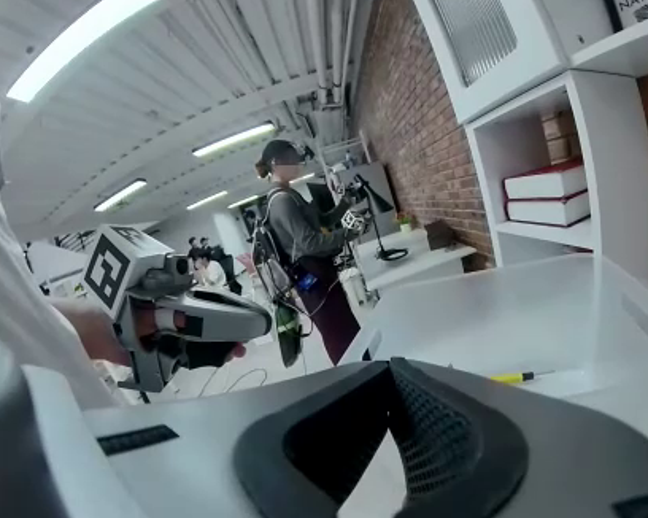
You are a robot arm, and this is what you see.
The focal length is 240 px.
Question: Is the box @ (x=550, y=302) less than 13 cm from the camera?
Answer: No.

Question: is the point at (x=347, y=57) behind the point at (x=437, y=305) depth-wise
Answer: Yes.

Question: How far into the scene is the point at (x=548, y=75), counting from the camera?
Answer: Roughly 17.3 cm.

Question: What's the range from the camera to the yellow screwdriver @ (x=512, y=377)?
Answer: I'd say 32.5 cm.

Question: Compute the depth of the point at (x=185, y=145) in camera coordinates.
Answer: Roughly 311.7 cm.

Question: what depth is the point at (x=192, y=173) at
Answer: The camera is 404.2 cm from the point at (x=192, y=173).

